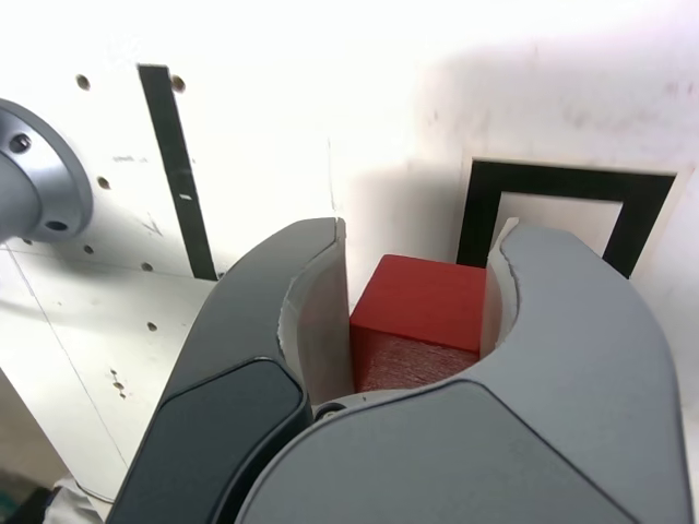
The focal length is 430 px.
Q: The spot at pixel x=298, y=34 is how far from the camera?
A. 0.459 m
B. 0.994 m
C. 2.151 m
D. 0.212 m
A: D
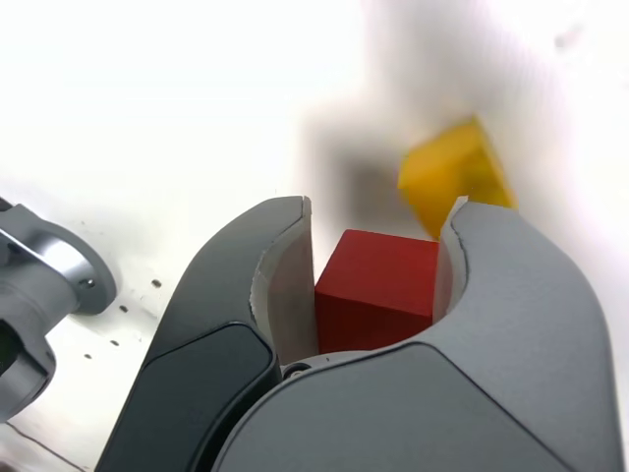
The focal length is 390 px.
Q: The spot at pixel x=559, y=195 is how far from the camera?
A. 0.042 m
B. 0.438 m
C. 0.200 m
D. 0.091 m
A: C
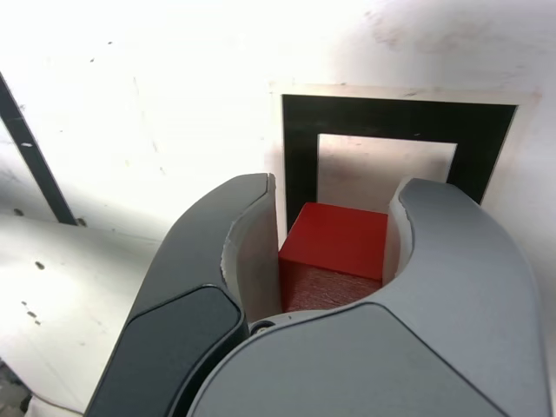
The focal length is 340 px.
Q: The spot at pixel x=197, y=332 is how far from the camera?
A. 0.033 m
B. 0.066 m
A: B
